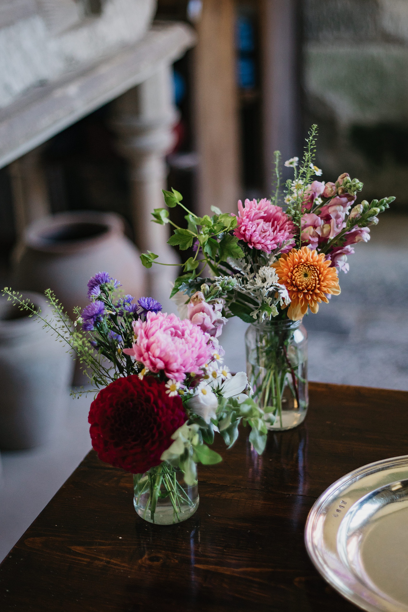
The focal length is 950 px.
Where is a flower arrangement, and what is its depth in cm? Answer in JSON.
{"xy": [270, 262], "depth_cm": 111.0}
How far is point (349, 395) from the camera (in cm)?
130.0
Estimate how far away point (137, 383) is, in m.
0.963
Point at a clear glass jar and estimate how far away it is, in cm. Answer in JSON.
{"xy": [278, 370], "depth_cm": 118.8}
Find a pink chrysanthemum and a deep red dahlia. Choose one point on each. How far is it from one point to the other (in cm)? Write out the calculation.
Pink chrysanthemum: at (170, 345), depth ~ 95.5 cm
Deep red dahlia: at (134, 423), depth ~ 95.2 cm
Offset in the image plane ~ 8.5 cm
Depth offset = 95.5 - 95.2 = 0.3 cm
Distance = sqrt(offset in the image plane**2 + depth offset**2) = sqrt(8.5**2 + 0.3**2) = 8.5 cm
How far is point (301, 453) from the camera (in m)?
1.176
